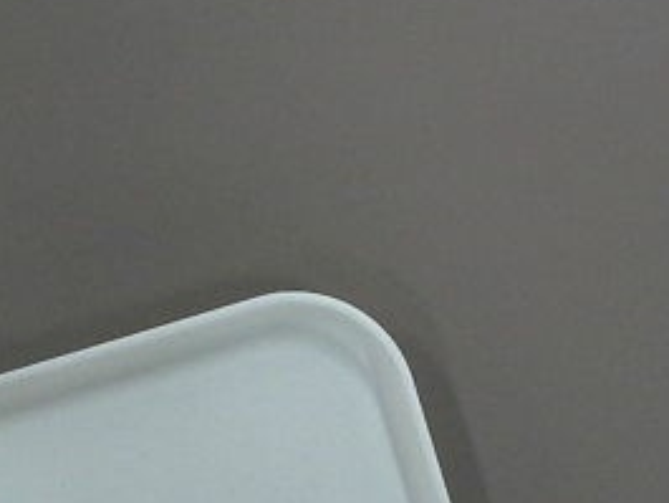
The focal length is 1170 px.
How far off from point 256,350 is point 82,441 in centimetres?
5.2

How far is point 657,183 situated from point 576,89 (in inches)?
1.52

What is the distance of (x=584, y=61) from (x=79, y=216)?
0.157 metres

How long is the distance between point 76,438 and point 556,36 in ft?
0.600

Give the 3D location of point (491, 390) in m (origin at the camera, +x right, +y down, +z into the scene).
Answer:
(0.046, 0.041, 0.346)

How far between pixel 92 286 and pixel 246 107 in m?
0.067

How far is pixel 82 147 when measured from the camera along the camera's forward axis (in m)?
0.345

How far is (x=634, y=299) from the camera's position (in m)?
0.352

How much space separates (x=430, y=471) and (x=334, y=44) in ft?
0.422

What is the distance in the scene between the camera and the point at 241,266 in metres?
0.345

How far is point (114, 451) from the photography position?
33.6 centimetres

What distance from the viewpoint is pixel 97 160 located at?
1.133ft

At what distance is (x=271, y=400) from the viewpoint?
0.340 meters

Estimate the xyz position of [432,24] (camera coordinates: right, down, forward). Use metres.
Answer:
(0.030, -0.069, 0.356)

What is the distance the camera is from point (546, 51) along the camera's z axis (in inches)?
14.09

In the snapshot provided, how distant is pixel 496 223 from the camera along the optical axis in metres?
0.351

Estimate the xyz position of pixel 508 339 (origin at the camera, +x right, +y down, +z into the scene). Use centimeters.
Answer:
(5.2, 2.6, 34.8)

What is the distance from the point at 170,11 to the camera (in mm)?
351
